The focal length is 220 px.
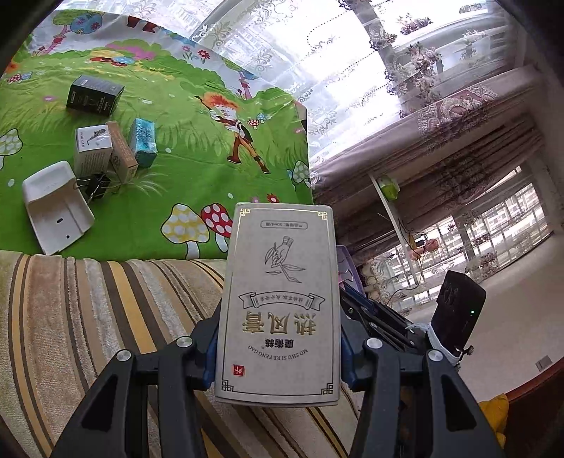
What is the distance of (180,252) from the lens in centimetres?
22.4

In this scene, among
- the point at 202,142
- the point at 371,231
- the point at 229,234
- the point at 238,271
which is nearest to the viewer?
the point at 238,271

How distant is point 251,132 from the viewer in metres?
0.476

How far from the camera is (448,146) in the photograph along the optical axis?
1062 mm

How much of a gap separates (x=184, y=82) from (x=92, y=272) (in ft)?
1.566

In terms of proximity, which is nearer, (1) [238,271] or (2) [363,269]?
(1) [238,271]

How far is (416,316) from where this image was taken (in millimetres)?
1471

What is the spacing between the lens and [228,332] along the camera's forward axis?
0.084m

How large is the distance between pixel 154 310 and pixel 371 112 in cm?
117.9

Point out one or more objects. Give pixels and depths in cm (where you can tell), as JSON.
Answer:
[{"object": "white box", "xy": [92, 146]}, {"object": "tan box", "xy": [122, 152], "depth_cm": 17.5}, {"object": "teal box", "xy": [143, 141], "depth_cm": 20.4}, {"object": "white plastic holder", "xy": [56, 208]}, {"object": "black binder clip", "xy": [93, 185]}, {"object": "green cartoon cloth", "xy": [197, 148], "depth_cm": 31.2}]

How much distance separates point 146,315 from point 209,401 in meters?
0.064

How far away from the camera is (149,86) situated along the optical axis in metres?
0.278

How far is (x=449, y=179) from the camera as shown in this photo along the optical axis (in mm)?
1240

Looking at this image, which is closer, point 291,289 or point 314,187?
point 291,289

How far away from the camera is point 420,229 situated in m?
1.477

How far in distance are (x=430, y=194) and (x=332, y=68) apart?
4.167 ft

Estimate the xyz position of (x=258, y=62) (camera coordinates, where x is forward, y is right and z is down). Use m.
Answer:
(0.544, -0.066, -0.613)

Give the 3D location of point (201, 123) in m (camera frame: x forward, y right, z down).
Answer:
(0.348, -0.146, -0.228)
